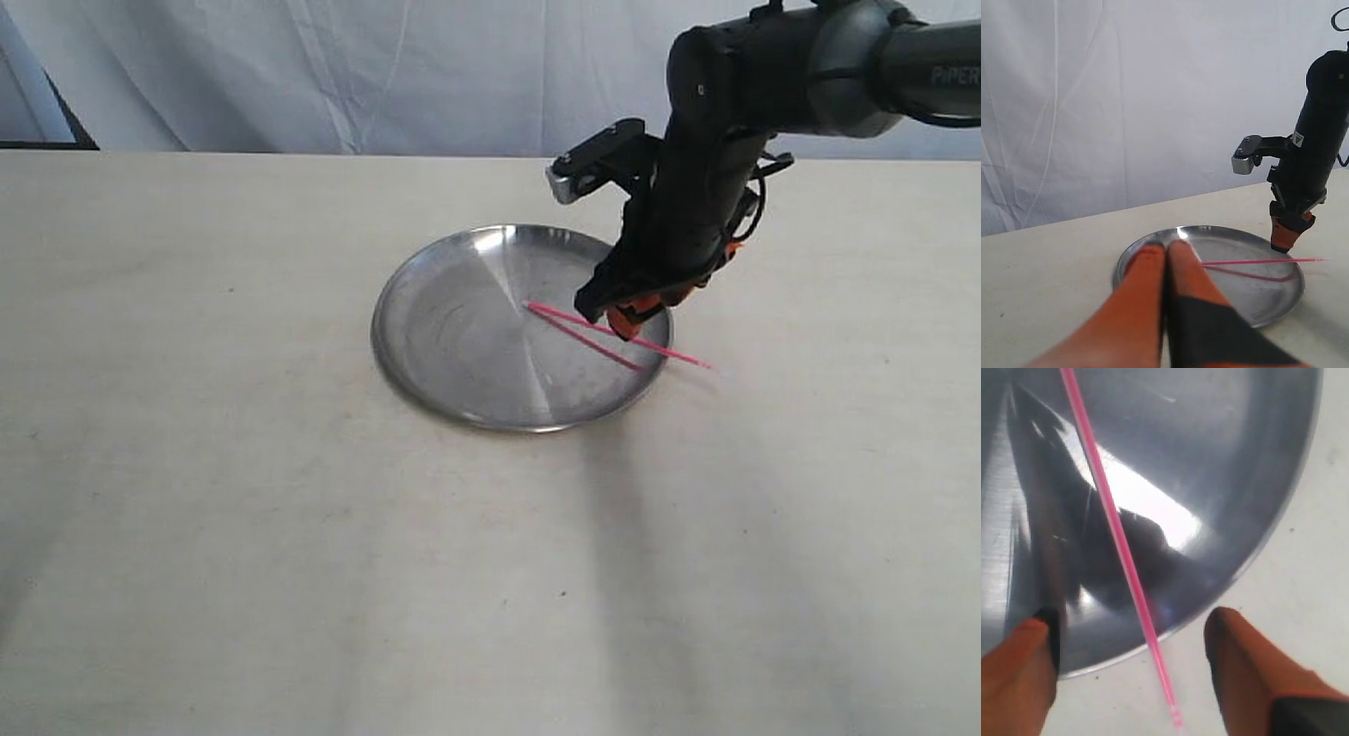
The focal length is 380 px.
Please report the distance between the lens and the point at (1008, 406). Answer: ~6.1 in
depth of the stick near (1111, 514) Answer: ~6.6 in
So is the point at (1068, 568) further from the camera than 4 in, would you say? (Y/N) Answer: Y
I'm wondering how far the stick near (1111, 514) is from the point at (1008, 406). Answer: ~2.5 in
